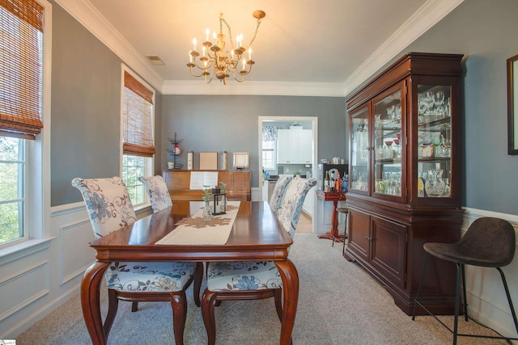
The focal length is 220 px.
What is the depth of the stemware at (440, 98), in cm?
186.8
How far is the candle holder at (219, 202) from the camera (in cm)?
201.6
